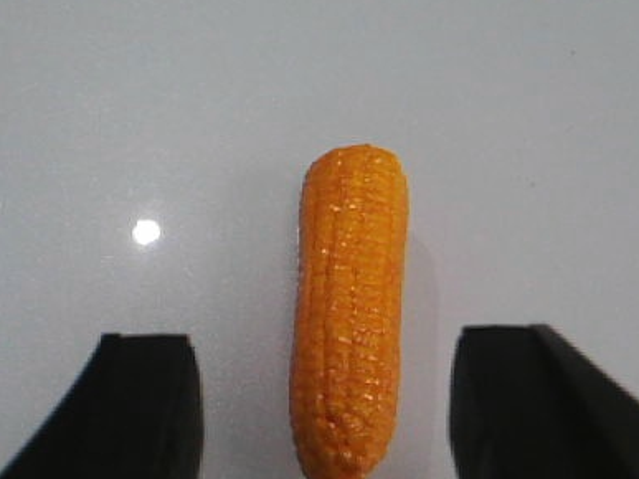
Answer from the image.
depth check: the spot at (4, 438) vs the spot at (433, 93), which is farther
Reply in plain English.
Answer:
The spot at (433, 93), I'd say.
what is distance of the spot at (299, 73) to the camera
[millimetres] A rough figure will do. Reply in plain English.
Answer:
The camera is 403 mm from the spot at (299, 73).
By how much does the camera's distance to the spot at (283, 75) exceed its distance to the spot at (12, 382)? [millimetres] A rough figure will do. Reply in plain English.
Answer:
Roughly 76 mm farther from the camera.
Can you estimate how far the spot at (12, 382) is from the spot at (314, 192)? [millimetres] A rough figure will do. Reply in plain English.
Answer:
I get 140 mm.
